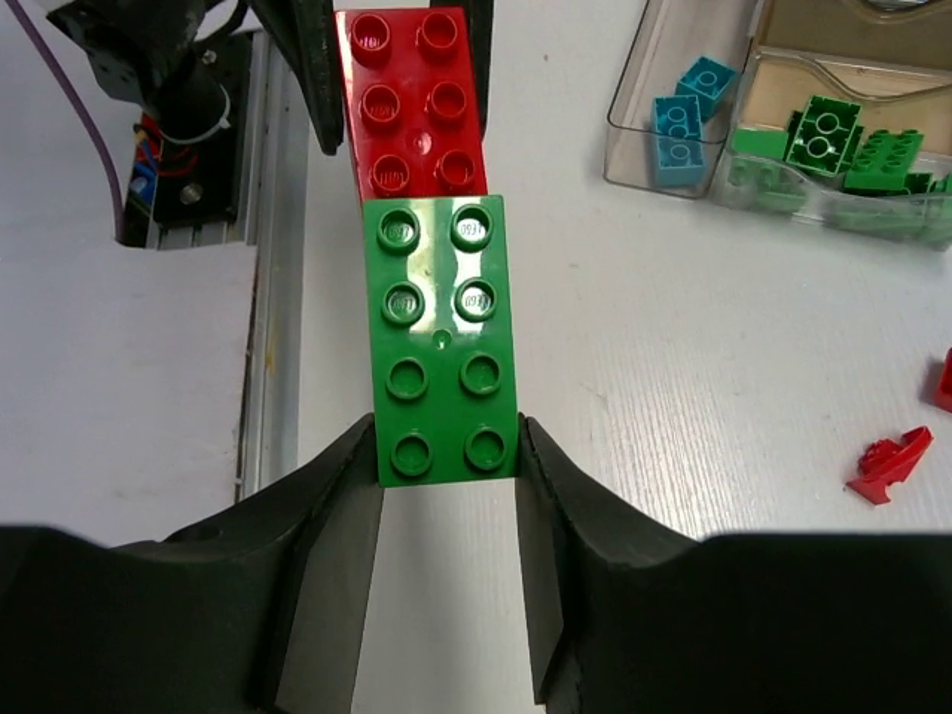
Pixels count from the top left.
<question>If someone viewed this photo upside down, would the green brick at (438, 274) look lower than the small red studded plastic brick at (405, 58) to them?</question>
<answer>no</answer>
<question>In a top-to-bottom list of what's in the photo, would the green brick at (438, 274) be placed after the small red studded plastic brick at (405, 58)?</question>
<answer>yes</answer>
